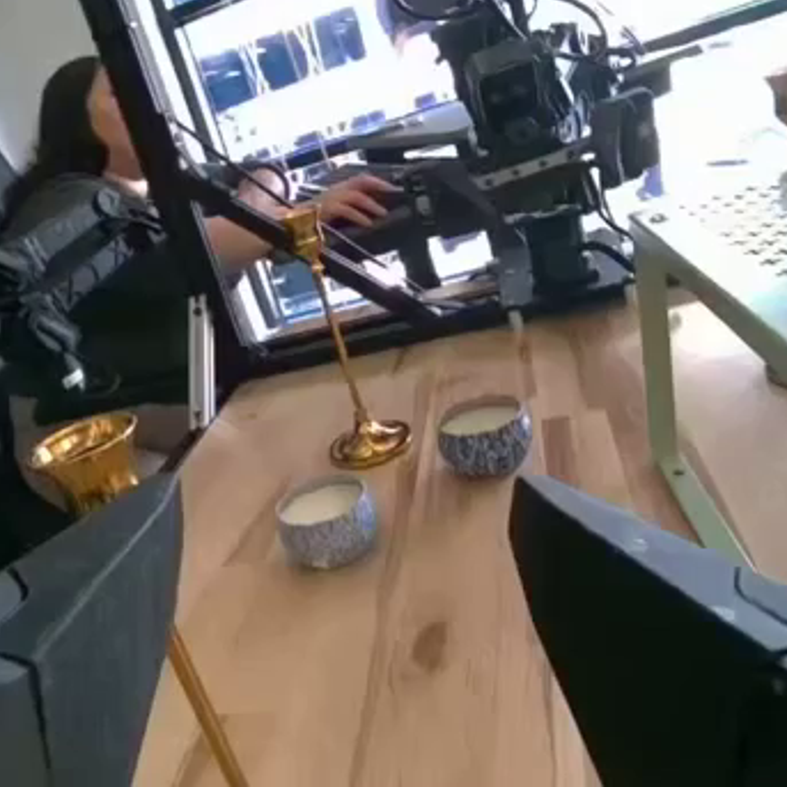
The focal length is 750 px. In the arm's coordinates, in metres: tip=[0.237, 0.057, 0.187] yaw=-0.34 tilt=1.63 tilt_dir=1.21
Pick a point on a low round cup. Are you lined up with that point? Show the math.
Low round cup: at (482, 450)
Spot straight below the gripper: below the image
Gap right in the image: about 0.061 m
Gap up in the image: about 0.342 m
Image right, in the arm's axes = (cos(yaw), sin(yaw)) = (cos(-0.34), sin(-0.34)) = (0.943, -0.333)
Image up, in the arm's axes = (-sin(yaw), cos(yaw)) = (0.333, 0.943)
Move = gap right * image right + gap up * image up = 0.061 * (0.943, -0.333) + 0.342 * (0.333, 0.943) = (0.171, 0.302) m
Target = tip + move = (0.237, 0.057) + (0.171, 0.302) = (0.408, 0.359) m
Distance to move = sqrt(0.171^2 + 0.302^2) = 0.347 m
Lined up (within 0.02 m)? 0.347 >= 0.02, so no
